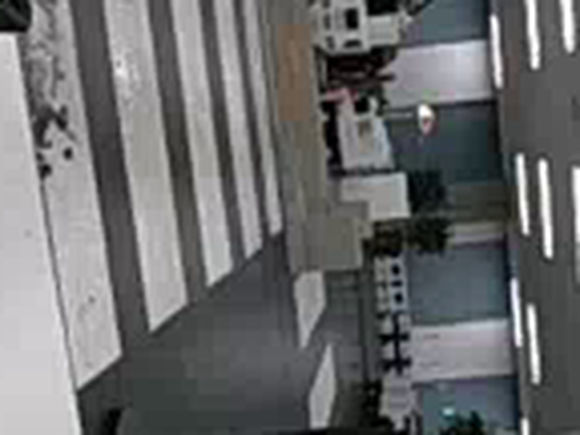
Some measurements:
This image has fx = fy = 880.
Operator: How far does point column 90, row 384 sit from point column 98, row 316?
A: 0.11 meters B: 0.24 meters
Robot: B
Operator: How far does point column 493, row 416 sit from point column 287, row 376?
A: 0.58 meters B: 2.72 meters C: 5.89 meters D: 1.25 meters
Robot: C
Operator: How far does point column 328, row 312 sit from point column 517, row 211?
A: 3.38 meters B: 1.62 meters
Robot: A
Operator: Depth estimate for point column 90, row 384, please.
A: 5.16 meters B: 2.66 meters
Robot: B
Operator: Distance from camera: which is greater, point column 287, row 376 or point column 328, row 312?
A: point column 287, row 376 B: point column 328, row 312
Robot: B
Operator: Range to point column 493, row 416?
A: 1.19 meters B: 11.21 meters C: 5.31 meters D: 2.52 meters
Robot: B
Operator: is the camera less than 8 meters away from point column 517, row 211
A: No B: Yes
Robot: A
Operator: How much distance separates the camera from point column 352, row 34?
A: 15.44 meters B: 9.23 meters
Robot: B
